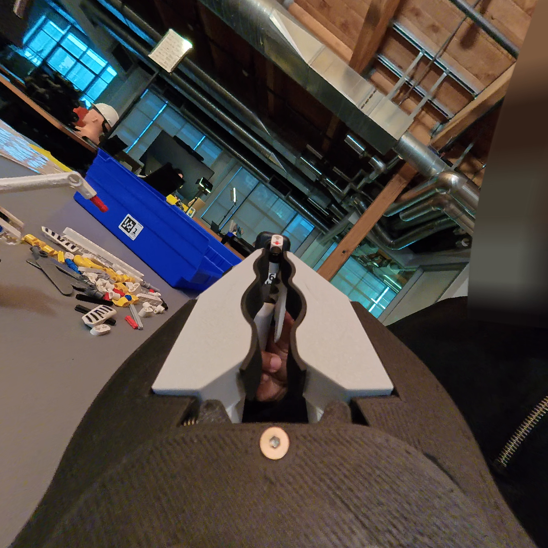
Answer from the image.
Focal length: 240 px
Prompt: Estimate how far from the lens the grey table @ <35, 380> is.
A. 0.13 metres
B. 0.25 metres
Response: A

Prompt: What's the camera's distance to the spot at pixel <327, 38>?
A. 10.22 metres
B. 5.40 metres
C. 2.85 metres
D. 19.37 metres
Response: C

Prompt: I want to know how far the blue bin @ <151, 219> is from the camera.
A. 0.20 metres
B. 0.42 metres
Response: B

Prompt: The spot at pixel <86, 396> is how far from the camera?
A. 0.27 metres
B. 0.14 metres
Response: B

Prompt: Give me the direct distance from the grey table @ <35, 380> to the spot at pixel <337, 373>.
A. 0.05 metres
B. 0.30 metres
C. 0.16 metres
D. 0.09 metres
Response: C

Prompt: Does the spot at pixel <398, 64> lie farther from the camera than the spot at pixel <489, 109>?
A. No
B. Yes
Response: B

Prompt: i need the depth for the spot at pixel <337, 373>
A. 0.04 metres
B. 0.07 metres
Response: B

